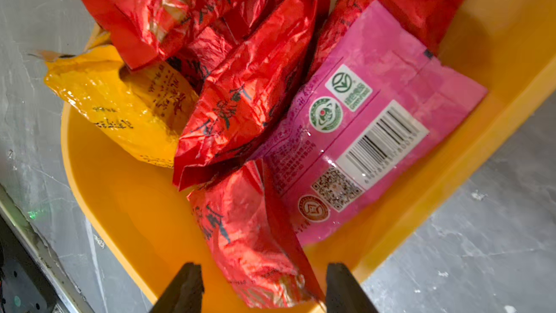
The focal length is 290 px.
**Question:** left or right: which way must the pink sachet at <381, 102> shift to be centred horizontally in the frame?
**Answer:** left

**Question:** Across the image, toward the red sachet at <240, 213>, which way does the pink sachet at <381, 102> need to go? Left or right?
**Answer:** left

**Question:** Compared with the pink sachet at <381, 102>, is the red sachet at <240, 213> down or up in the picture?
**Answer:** down

